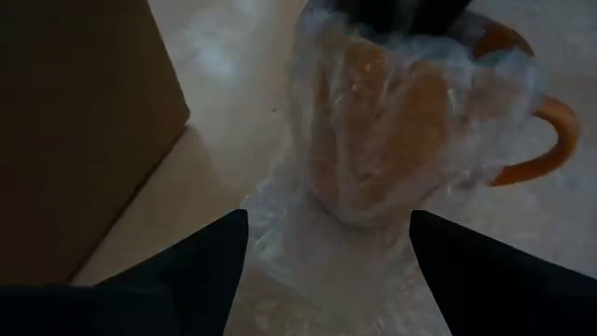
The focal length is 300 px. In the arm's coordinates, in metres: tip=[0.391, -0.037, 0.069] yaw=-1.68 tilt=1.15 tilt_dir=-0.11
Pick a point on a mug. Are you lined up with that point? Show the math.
Mug: pixel (392, 131)
Going straight down, the gripper lands at: (319, 298)
Error right in the picture: about 0.023 m
Error up in the picture: about 0.023 m
Picture right, in the arm's axes = (cos(yaw), sin(yaw)) = (cos(-1.68), sin(-1.68)) = (-0.109, -0.994)
Picture up, in the arm's axes = (-sin(yaw), cos(yaw)) = (0.994, -0.109)
Move = error right * picture right + error up * picture up = 0.023 * (-0.109, -0.994) + 0.023 * (0.994, -0.109) = (0.020, -0.025) m
Target = tip + move = (0.391, -0.037) + (0.020, -0.025) = (0.411, -0.062) m
Distance to move = sqrt(0.020^2 + (-0.025)^2) = 0.032 m
Lined up (within 0.02 m)? 0.032 >= 0.02, so no
